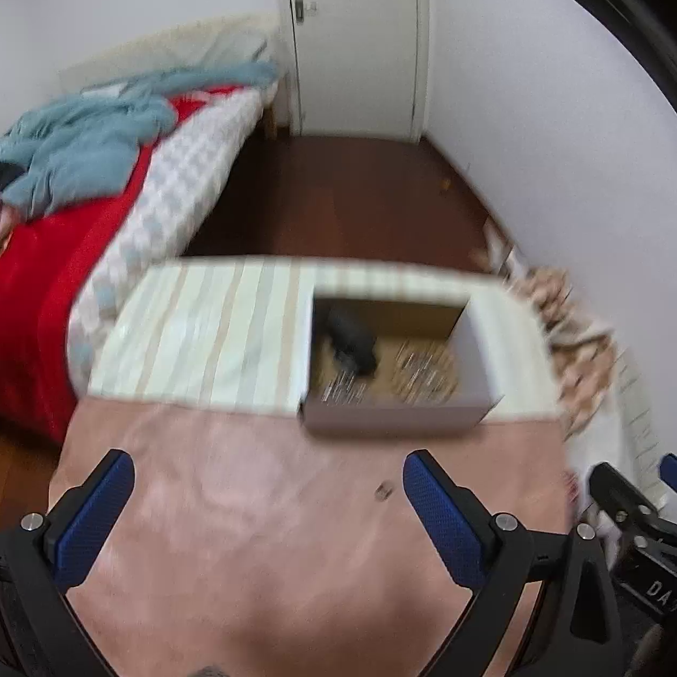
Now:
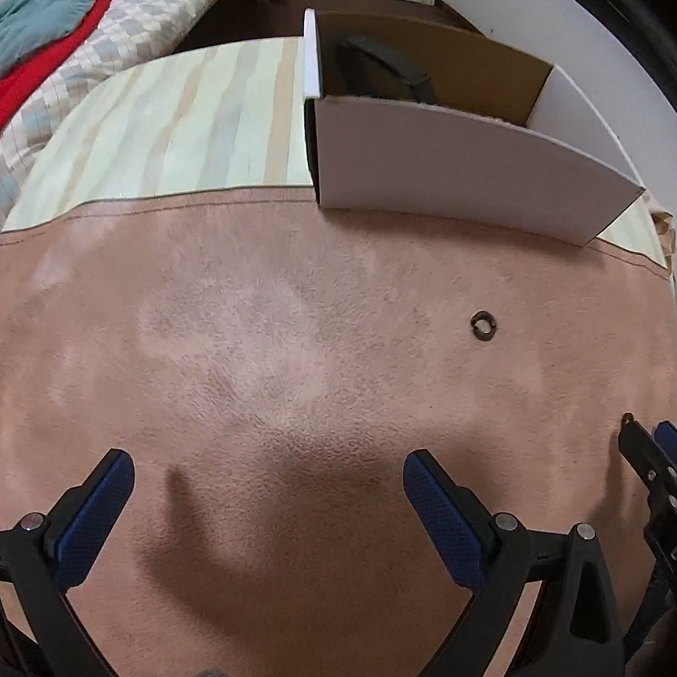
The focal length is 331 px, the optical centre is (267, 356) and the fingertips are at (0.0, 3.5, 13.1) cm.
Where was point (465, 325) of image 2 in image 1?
[373, 492]
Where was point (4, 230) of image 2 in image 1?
[88, 392]
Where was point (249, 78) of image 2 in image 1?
[265, 315]
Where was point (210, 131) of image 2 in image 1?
[242, 366]
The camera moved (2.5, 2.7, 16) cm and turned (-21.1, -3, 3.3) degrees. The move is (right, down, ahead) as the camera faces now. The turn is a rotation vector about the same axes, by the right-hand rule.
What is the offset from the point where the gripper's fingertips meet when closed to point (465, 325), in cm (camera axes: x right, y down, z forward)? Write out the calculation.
In image 1: (373, 492)
Lens distortion: too large to triangulate
Depth ≈ 13.1 cm
Right of the camera ≈ 9.0 cm
Down from the camera ≈ -1.4 cm
Offset = (right, down, depth) − fingertips = (9.0, -1.4, 13.1) − (0.0, 3.5, 13.1) = (9.0, -4.9, 0.0) cm
Between the fingers? no
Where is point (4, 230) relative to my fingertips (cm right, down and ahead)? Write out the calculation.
In image 1: (88, 392)
Lens distortion: too large to triangulate
Depth ≈ 19.7 cm
Right of the camera ≈ -22.1 cm
Down from the camera ≈ -10.6 cm
Offset = (right, down, depth) − fingertips = (-22.1, -10.6, 19.7) − (0.0, 3.5, 13.1) = (-22.1, -14.1, 6.6) cm
Between the fingers? no
